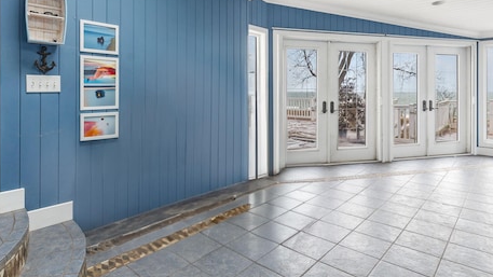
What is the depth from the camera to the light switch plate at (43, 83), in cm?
221.1
